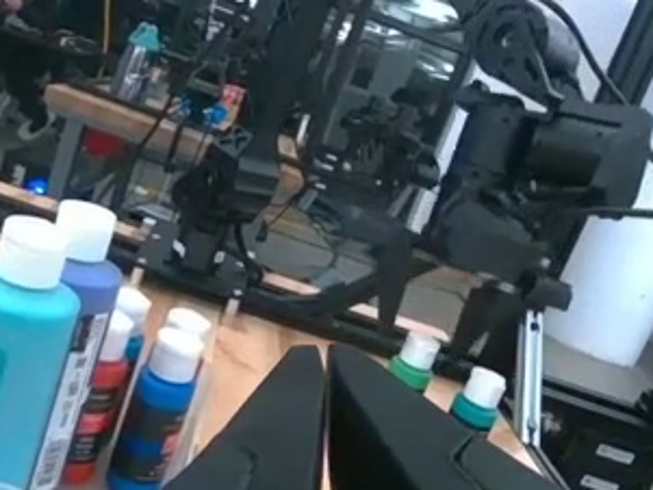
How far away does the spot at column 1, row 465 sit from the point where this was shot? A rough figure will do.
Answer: approx. 0.29 m
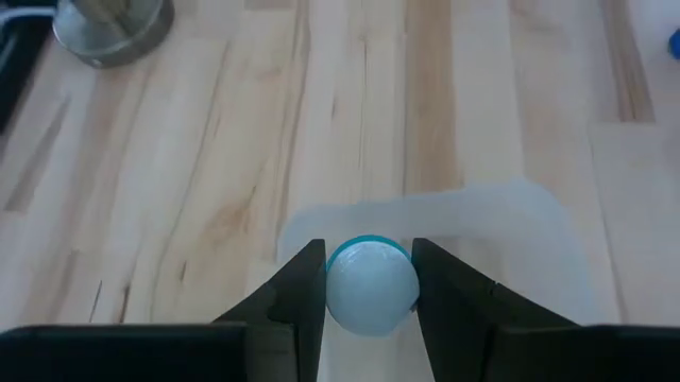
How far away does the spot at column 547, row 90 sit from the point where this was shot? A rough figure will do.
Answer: approx. 0.24 m
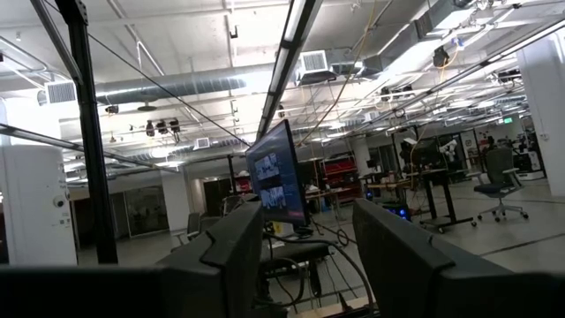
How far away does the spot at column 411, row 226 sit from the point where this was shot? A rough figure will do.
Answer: approx. 0.08 m
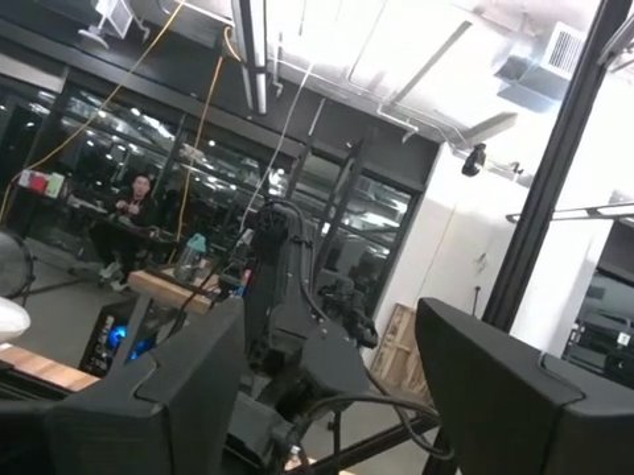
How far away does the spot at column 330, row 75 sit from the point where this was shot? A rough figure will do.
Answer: approx. 4.20 m
